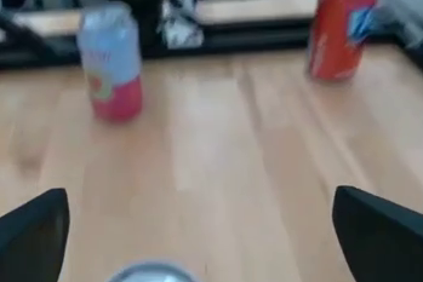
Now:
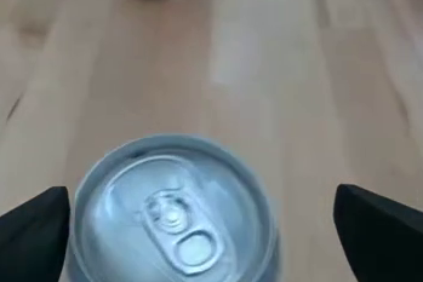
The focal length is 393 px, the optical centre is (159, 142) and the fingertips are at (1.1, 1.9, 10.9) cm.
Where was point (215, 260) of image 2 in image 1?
out of view
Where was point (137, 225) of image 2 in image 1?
out of view
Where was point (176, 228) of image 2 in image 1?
out of view
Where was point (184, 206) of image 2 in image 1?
out of view
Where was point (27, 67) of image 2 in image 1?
[27, 193]
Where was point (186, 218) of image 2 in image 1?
out of view
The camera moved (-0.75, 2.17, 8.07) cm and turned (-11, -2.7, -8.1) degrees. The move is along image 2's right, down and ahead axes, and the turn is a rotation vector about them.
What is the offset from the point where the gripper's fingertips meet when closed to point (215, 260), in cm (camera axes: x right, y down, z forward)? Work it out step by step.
In image 1: out of view, so can't triangulate
Estimated depth ≈ 9.5 cm
Right of the camera = (x - centre x) * depth / focal length = (215 - 159) * 9.5 / 393 = 1.4 cm
Down from the camera = (y - centre y) * depth / focal length = (260 - 142) * 9.5 / 393 = 2.9 cm
Offset = (right, down, depth) - fingertips = (1.4, 2.9, 9.5) - (1.1, 1.9, 10.9) = (0.3, 1.0, -1.4) cm
Would closing now pinch that exact spot? yes
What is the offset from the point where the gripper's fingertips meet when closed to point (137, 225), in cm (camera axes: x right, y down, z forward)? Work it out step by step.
In image 1: out of view, so can't triangulate
Estimated depth ≈ 10.1 cm
Right of the camera = (x - centre x) * depth / focal length = (137 - 159) * 10.1 / 393 = -0.6 cm
Down from the camera = (y - centre y) * depth / focal length = (225 - 142) * 10.1 / 393 = 2.1 cm
Offset = (right, down, depth) - fingertips = (-0.6, 2.1, 10.1) - (1.1, 1.9, 10.9) = (-1.7, 0.2, -0.8) cm
Would closing now pinch that exact spot? yes
